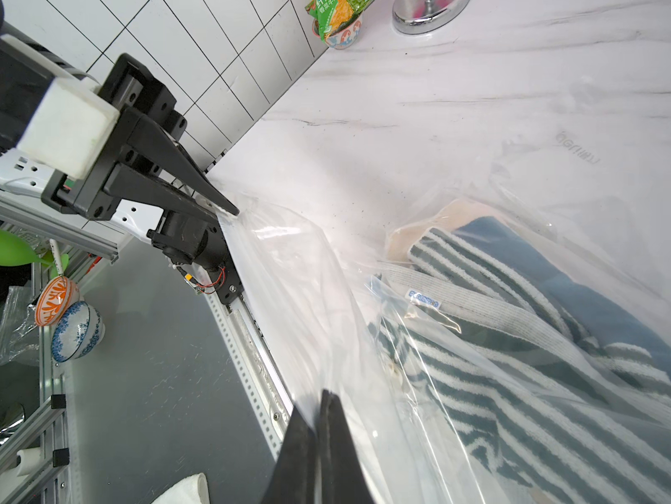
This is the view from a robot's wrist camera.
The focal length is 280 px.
[request] How far from the camera would you say pixel (438, 42) is?
[reply] 22.2 inches.
[request] What distance separates pixel (649, 66) from the camera?
[reply] 16.2 inches.
[request] Pixel (292, 106): how much farther than pixel (529, 45)?
[reply] 6.2 inches.
[request] Tell me the distance between the camera and pixel (303, 21).
[reply] 26.5 inches.
[request] Checking: how far is pixel (391, 30) from my camera right now?
[reply] 24.5 inches.
[request] How far does pixel (253, 353) lie from the point of view of this shot?
[reply] 17.9 inches.
